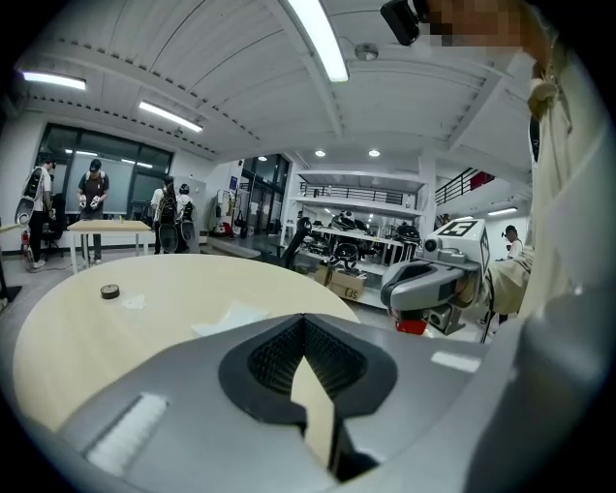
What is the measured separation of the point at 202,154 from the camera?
3.18 m

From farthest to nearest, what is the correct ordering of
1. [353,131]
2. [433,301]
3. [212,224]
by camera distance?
1. [212,224]
2. [353,131]
3. [433,301]

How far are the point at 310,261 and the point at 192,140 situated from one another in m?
4.35

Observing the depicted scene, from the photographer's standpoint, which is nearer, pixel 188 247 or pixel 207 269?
pixel 207 269

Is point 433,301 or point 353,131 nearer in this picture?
point 433,301

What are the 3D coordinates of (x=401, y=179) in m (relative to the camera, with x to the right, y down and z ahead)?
(1.256, -0.890, 1.661)

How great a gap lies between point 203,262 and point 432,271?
85.2 centimetres

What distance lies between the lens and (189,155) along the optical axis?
114.03 inches

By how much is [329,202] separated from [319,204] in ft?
1.08

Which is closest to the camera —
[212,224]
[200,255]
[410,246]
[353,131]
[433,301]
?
[433,301]

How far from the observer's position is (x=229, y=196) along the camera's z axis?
4167 millimetres

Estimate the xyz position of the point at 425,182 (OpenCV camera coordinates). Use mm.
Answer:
(1597, -857, 1570)

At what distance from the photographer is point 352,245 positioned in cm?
209.5

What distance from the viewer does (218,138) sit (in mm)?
2687

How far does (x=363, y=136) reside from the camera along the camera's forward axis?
218.3cm

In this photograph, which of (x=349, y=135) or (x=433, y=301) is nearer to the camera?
(x=433, y=301)

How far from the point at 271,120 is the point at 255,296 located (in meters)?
3.07

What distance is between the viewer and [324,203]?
2.14 m

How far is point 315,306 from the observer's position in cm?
46.5

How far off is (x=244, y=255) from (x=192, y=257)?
277.6 centimetres

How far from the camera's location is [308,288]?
0.61 meters

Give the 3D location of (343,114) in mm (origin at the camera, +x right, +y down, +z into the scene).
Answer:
(573, -2077, 1791)

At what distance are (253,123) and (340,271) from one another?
315.7 centimetres
